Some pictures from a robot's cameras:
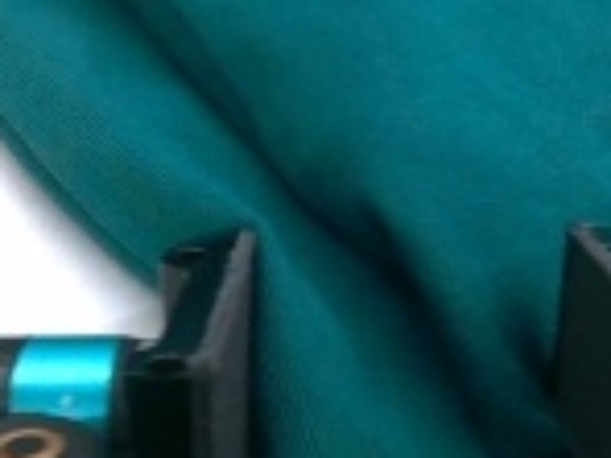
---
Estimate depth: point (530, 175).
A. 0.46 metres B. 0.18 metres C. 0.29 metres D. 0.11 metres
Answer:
D.
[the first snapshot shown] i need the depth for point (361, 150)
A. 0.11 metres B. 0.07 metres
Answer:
A.
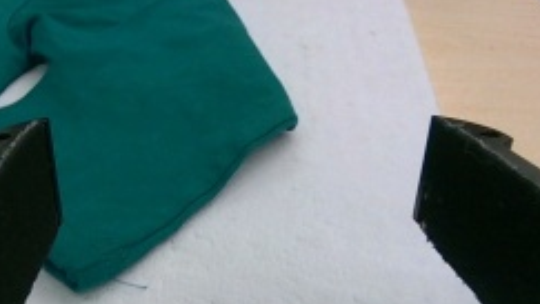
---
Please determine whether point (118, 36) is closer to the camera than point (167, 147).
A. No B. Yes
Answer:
A.
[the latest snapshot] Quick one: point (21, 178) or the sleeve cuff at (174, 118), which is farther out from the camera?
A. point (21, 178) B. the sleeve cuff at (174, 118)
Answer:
B.
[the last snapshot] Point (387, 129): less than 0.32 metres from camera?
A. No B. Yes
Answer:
B.
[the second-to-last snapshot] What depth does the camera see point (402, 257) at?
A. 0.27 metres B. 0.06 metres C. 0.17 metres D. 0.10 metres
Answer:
D.
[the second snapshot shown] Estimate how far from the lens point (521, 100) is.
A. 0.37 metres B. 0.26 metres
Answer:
B.
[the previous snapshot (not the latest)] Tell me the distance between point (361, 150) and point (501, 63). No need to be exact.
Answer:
0.03 metres.
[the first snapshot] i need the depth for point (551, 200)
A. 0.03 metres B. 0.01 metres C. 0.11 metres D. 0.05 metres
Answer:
C.
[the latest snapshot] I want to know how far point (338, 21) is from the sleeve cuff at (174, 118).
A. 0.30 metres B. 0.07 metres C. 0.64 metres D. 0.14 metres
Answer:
D.
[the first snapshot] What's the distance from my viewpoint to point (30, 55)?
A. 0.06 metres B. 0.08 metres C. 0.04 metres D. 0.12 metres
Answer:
D.
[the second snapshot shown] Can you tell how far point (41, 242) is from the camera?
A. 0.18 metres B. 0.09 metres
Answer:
B.
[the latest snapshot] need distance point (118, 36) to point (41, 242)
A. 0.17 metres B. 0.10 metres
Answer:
A.
